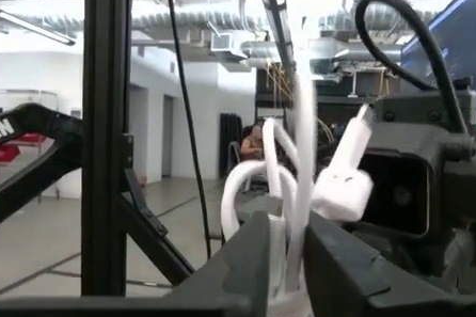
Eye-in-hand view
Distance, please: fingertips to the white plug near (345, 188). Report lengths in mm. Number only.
28
